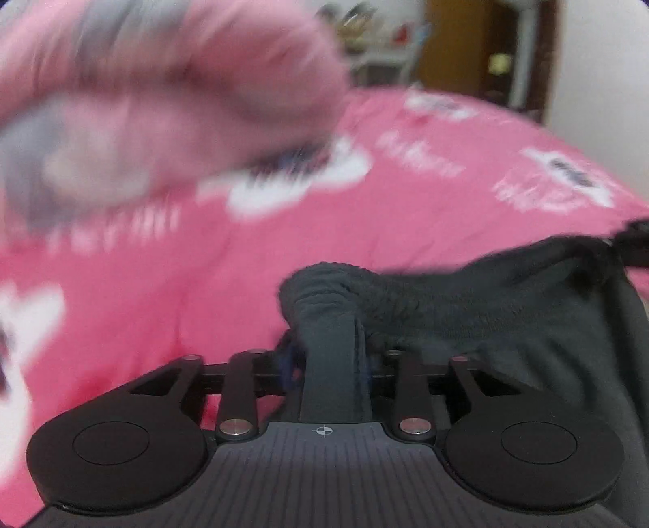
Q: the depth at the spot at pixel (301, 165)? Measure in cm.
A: Roughly 39.1 cm.
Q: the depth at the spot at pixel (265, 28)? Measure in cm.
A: Roughly 22.9 cm.
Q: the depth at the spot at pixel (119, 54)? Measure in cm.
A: Roughly 20.0 cm.
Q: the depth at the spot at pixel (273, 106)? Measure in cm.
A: Roughly 31.3 cm.
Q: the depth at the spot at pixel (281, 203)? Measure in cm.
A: Roughly 31.9 cm.
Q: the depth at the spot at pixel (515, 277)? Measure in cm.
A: Roughly 19.7 cm.
